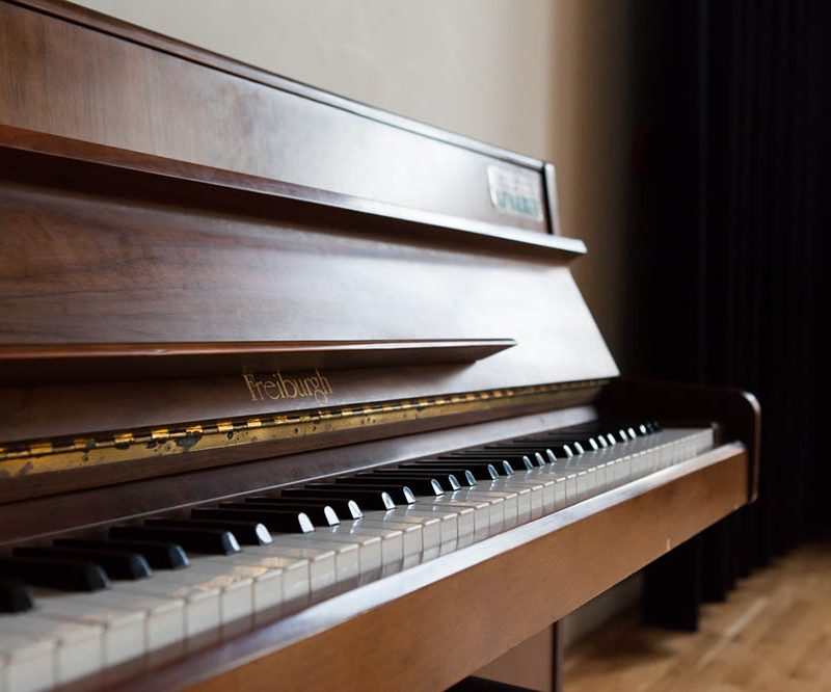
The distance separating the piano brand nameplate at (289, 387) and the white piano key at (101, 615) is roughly 406mm.
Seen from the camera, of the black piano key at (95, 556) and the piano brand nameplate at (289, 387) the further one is the piano brand nameplate.
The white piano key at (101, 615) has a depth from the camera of 658mm.
